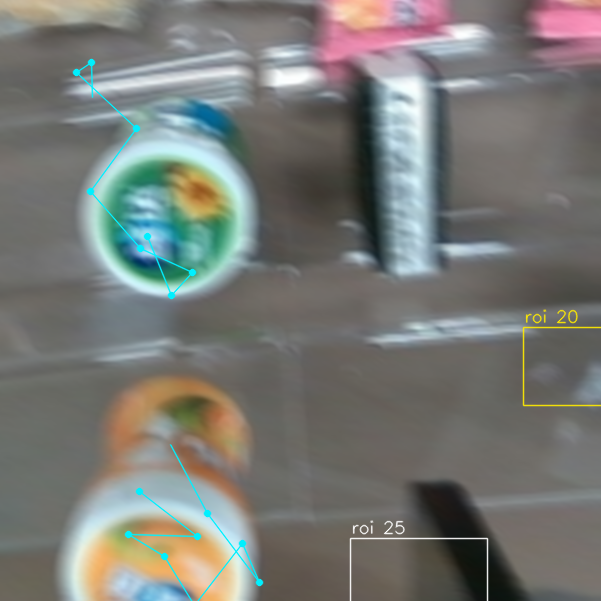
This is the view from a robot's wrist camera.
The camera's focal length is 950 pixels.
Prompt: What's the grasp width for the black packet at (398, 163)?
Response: 33 mm

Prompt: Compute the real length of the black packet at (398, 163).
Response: 83 mm

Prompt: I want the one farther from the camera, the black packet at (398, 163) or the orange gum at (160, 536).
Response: the black packet

